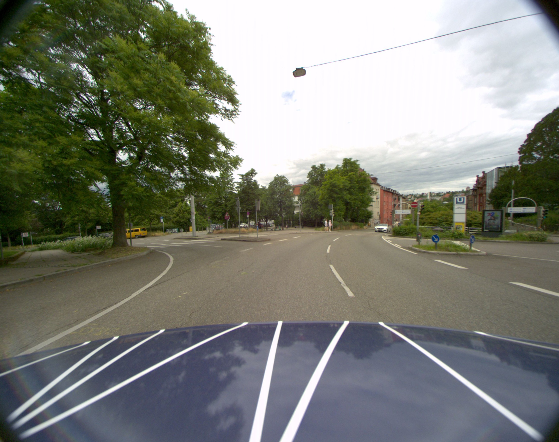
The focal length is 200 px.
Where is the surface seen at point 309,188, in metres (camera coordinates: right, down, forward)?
(7.10, -8.57, 48.83)

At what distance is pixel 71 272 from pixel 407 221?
3690 cm

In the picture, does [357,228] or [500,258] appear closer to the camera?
[500,258]

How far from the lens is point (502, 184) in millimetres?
52166

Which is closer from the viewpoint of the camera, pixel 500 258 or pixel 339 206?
pixel 500 258

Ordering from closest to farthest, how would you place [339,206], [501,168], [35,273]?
[35,273]
[339,206]
[501,168]

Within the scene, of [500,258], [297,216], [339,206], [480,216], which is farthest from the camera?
[297,216]

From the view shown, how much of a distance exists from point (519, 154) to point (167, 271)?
5546cm

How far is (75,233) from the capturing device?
144 ft

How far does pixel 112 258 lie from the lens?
880 cm

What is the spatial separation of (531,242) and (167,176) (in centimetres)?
2588

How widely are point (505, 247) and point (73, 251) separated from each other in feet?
99.7

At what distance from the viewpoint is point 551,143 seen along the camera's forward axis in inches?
1305

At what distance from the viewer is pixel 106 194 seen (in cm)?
844

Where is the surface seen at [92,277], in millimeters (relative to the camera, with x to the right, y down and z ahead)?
(-5932, 1703, 6190)

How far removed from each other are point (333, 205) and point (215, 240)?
20.4 meters

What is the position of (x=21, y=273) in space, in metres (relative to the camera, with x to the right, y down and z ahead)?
(-8.14, 1.58, 6.16)

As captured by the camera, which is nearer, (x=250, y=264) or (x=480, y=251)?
(x=250, y=264)

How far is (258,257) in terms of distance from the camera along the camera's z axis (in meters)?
9.34

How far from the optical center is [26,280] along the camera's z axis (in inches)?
210

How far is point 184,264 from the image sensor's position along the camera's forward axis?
7.84 metres

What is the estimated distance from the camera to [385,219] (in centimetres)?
6908

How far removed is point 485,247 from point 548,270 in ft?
21.4
